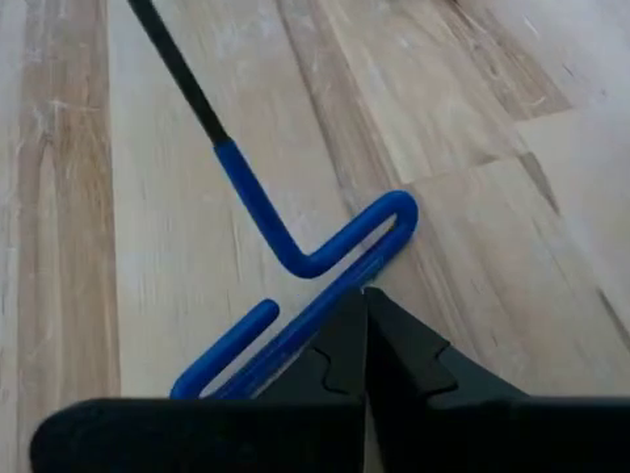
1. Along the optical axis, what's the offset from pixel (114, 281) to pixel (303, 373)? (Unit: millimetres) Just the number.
-43
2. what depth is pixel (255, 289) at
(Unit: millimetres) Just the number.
105
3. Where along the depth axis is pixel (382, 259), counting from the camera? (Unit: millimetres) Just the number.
103
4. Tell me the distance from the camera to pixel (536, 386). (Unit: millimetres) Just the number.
88
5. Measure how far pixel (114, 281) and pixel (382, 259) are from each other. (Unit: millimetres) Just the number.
67
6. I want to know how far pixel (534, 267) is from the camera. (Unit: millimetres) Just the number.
100
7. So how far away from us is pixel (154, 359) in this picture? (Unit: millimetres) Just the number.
98
